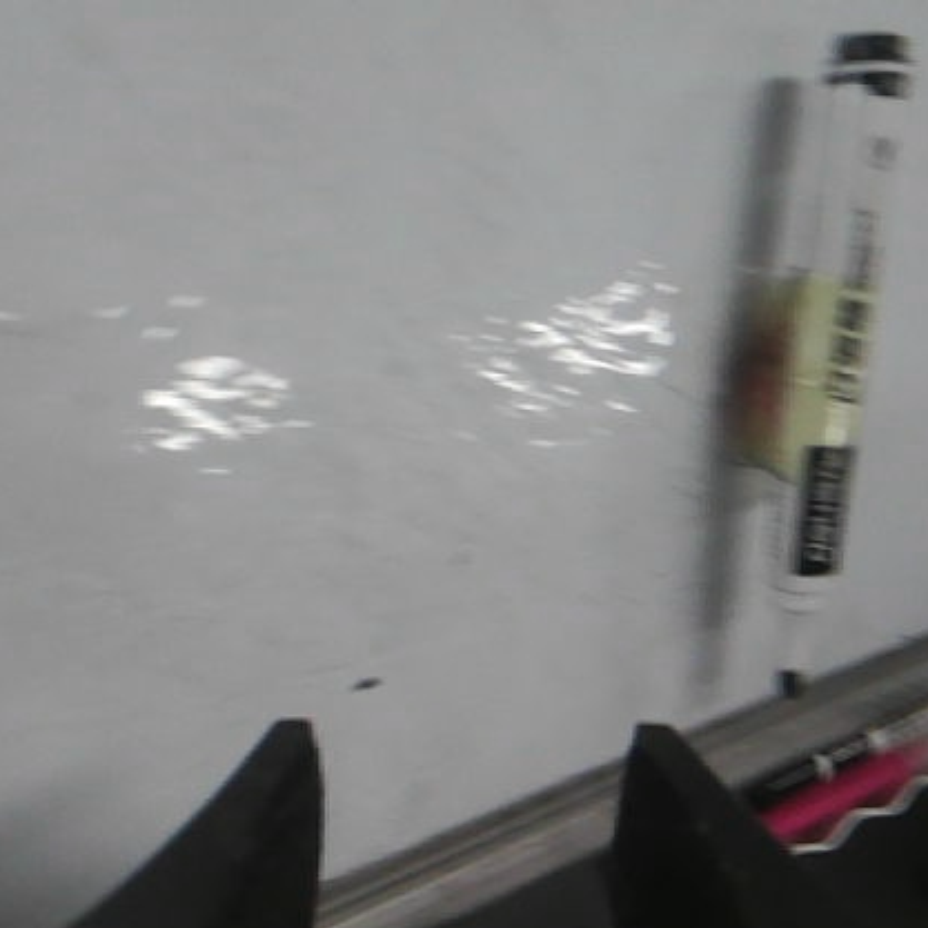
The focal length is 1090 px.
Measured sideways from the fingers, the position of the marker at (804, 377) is 0.072 m to the right.
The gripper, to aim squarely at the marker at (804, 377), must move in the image up.
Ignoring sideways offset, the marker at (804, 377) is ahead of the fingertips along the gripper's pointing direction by 0.129 m.
